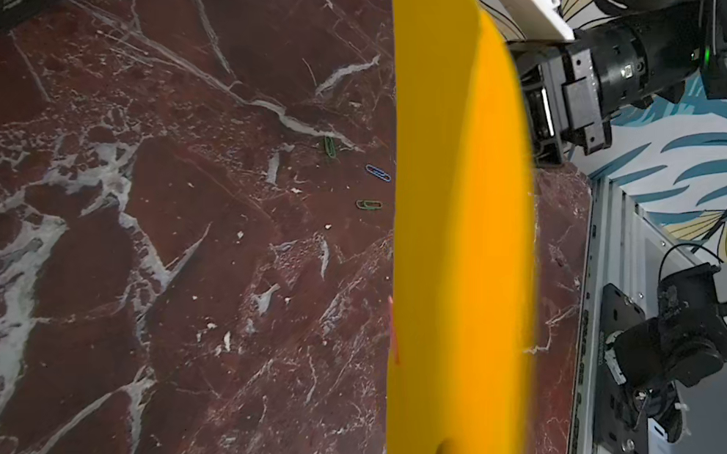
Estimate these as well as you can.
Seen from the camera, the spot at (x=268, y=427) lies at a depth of 14.0 inches.
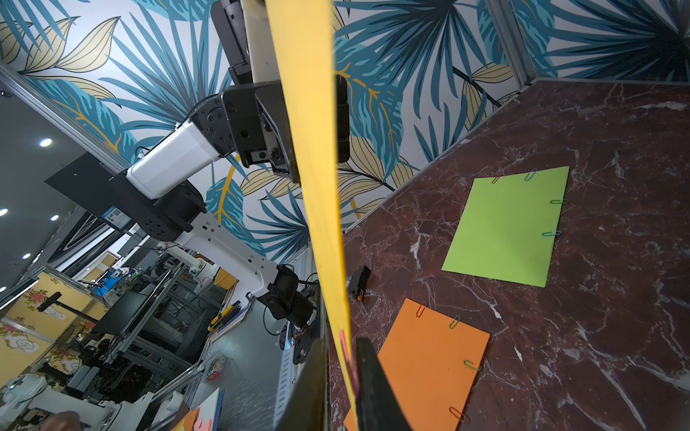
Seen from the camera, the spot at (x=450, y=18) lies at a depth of 23.7 inches.
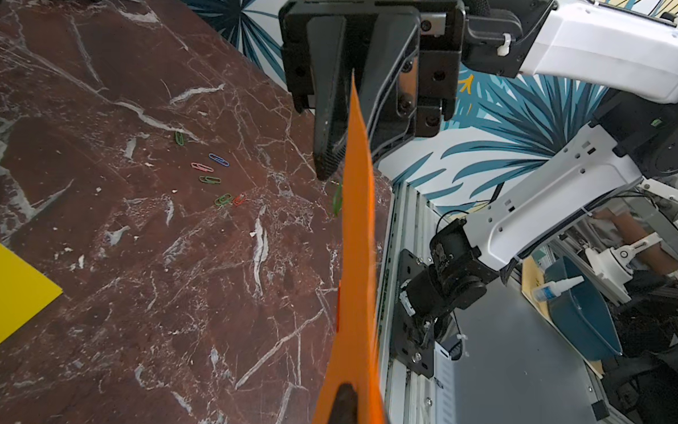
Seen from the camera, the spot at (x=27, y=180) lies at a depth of 14.0 inches.
